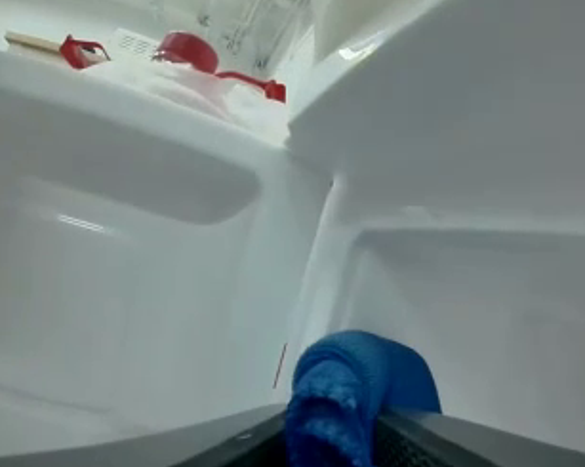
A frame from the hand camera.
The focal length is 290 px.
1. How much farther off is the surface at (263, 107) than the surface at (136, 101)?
around 10.7cm
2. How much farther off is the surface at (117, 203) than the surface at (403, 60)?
around 7.3cm
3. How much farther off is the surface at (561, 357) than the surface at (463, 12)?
around 8.3cm
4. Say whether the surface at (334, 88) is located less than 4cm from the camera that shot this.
no
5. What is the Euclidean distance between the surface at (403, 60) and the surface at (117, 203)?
around 13.8cm
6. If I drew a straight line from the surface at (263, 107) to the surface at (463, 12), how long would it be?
around 19.5cm
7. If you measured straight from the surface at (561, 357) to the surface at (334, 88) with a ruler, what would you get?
around 21.0cm
